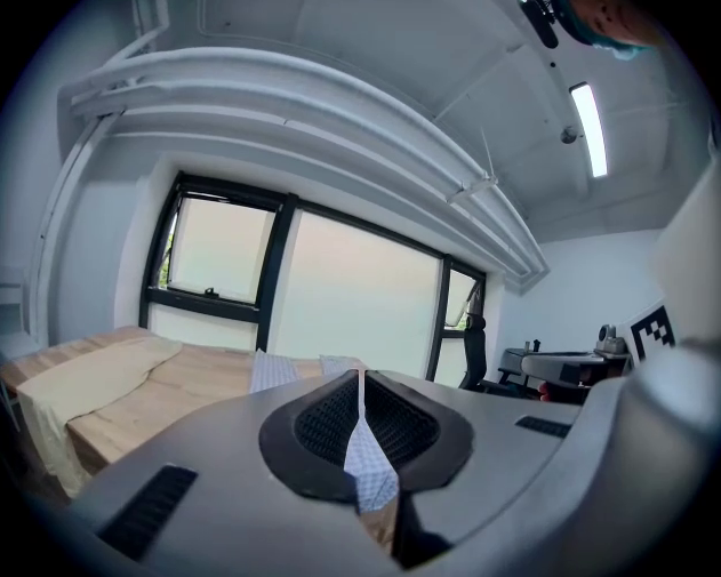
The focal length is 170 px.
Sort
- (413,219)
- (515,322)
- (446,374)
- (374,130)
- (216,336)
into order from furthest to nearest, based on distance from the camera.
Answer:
(515,322) → (446,374) → (413,219) → (216,336) → (374,130)

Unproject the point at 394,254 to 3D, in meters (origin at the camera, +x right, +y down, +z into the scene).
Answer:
(0.333, -0.334, 1.643)

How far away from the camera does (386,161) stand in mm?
996

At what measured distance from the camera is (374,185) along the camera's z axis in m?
1.149

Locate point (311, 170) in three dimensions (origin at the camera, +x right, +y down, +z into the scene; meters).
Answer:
(-0.317, -0.759, 0.963)

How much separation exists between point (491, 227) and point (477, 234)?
23.3 centimetres

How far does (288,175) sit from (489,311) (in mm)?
2765

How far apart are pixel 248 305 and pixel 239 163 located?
3.065 ft

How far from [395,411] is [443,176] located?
1380mm

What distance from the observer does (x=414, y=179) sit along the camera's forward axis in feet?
3.672

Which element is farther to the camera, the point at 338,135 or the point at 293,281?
the point at 293,281

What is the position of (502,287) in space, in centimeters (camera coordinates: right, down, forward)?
(196.4, -1.1, 200.7)

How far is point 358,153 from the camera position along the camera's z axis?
0.959 m

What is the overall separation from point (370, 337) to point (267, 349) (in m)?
0.858

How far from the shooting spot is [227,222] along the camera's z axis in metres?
1.060

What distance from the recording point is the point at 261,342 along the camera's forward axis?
3.428 ft

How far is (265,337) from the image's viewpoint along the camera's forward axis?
3.478 ft

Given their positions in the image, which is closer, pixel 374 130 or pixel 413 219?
pixel 374 130

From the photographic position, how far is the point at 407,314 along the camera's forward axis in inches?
66.97

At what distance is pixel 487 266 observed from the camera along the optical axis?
198.2 cm

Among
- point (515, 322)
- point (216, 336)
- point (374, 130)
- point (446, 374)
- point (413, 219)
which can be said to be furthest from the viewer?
point (515, 322)

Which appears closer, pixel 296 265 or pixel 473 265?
pixel 296 265

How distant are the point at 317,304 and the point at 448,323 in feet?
5.813
